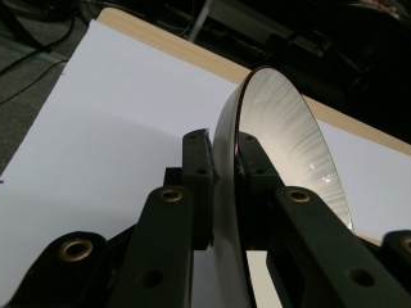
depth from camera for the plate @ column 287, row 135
Around 19.9 cm.

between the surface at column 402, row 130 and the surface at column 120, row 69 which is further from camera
The surface at column 402, row 130.

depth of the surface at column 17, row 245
Around 16.5 cm.

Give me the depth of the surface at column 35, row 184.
Around 19.2 cm.

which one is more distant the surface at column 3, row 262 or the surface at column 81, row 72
The surface at column 81, row 72.

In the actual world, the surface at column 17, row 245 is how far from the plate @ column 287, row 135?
Around 18.8 cm.

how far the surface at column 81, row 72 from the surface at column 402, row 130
Around 139.6 cm.

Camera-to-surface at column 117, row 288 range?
Around 4.8 cm.

